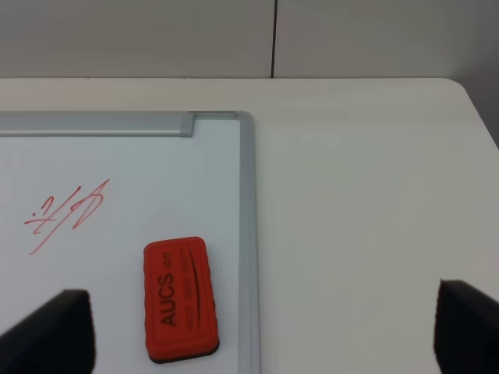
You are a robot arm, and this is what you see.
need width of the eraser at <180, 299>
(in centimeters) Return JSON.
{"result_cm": 5.4}
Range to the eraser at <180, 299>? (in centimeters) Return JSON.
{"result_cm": 37.9}
